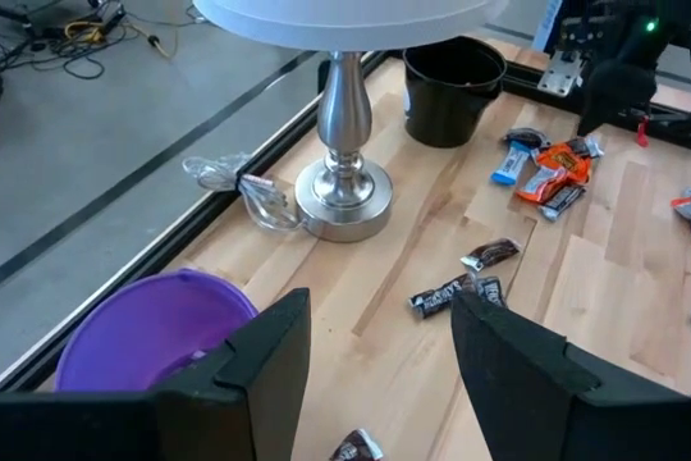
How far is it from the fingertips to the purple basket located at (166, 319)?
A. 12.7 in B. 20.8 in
A.
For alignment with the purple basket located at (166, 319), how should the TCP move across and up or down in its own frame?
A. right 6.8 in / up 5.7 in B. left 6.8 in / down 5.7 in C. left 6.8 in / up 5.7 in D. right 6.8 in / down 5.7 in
B.
